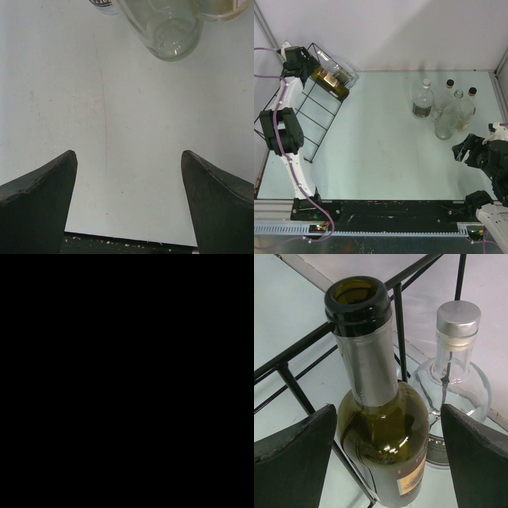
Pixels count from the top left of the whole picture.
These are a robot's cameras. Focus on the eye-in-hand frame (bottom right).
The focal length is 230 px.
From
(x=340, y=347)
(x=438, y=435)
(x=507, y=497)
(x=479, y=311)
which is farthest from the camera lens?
(x=438, y=435)

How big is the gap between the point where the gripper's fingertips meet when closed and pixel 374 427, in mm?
15

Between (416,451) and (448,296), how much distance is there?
0.200 m

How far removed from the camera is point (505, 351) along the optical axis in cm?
31.4

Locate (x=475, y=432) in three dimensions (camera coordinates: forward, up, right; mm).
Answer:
(92, -21, 39)

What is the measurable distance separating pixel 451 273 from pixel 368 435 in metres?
0.202

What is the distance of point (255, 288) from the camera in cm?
29.5

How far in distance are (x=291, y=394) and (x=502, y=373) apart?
31.9cm

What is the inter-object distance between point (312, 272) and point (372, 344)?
298 mm

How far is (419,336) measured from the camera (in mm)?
374

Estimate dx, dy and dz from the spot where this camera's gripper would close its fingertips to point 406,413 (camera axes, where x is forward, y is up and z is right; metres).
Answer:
(0.007, -0.004, 0.015)

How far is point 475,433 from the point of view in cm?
9.2

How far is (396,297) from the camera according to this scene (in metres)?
0.146

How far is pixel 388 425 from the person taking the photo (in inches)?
5.96

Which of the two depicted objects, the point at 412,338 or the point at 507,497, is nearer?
the point at 507,497

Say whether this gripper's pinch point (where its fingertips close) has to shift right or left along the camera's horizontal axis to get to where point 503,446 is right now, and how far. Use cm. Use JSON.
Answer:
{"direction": "right", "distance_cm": 3.9}

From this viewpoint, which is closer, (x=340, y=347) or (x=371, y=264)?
(x=340, y=347)

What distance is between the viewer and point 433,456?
0.269 meters

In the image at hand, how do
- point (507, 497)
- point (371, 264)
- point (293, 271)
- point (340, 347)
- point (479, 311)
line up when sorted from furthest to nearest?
point (293, 271), point (371, 264), point (479, 311), point (340, 347), point (507, 497)

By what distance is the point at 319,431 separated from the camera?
0.120 m

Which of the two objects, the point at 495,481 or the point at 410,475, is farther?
the point at 410,475

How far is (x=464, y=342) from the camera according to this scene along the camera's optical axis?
0.588ft

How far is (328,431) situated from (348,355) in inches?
2.09

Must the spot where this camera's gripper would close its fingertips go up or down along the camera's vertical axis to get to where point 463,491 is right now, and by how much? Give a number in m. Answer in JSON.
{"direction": "down", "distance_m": 0.032}

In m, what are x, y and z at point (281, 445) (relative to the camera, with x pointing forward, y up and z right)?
(0.083, -0.023, -0.036)

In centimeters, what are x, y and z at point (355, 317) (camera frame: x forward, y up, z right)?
(9.2, 2.5, -1.0)

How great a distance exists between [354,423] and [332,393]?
0.168 metres
